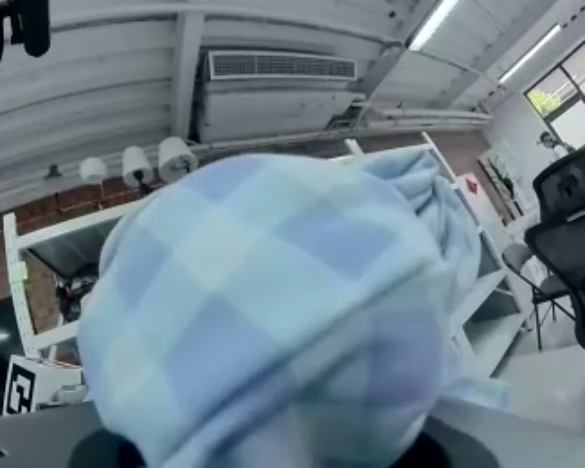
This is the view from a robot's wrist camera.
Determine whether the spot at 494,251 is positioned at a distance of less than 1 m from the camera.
No.
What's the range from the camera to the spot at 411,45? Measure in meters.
1.763 m.
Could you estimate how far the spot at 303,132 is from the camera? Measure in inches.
93.9 in.
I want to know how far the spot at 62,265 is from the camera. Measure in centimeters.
112.3 cm.
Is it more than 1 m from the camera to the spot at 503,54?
Yes.
